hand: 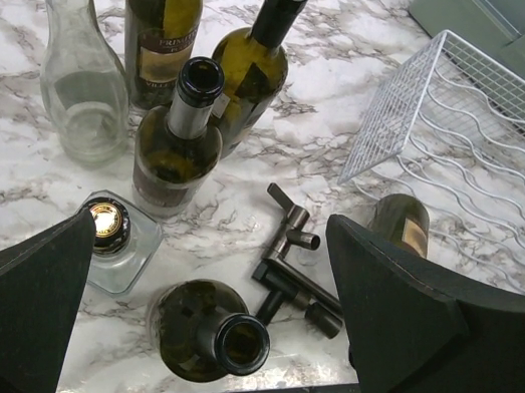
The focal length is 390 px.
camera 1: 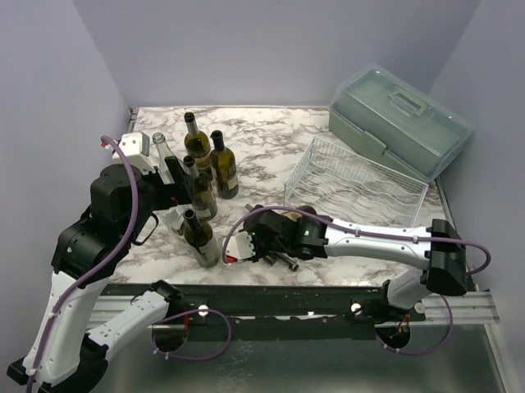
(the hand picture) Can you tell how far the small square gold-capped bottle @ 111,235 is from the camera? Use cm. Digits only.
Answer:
20.9
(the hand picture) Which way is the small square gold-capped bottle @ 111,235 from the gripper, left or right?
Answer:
left
